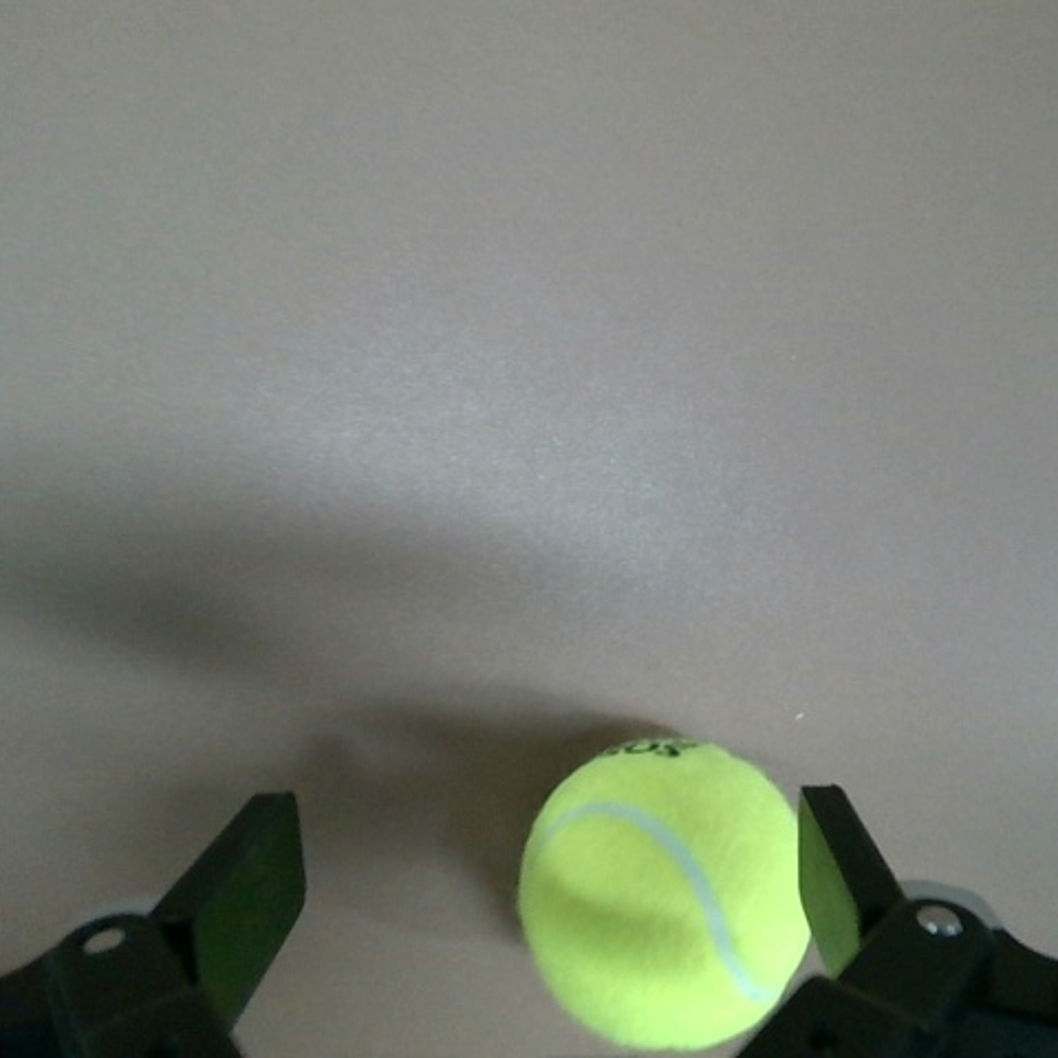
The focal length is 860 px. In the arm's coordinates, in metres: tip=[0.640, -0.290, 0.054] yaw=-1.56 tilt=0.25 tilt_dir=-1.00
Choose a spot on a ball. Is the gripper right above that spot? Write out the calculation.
Ball: pixel (660, 865)
Where the gripper would land: (520, 774)
Gap right in the image: about 0.024 m
Gap up in the image: about -0.009 m
Image right, in the arm's axes = (cos(yaw), sin(yaw)) = (cos(-1.56), sin(-1.56)) = (0.011, -1.000)
Image up, in the arm's axes = (-sin(yaw), cos(yaw)) = (1.000, 0.011)
Move = gap right * image right + gap up * image up = 0.024 * (0.011, -1.000) + (-0.009) * (1.000, 0.011) = (-0.009, -0.024) m
Goal = tip + move = (0.640, -0.290) + (-0.009, -0.024) = (0.631, -0.314) m
Distance to move = sqrt((-0.009)^2 + (-0.024)^2) = 0.026 m
Lined up (within 0.02 m)? 0.026 >= 0.02, so no
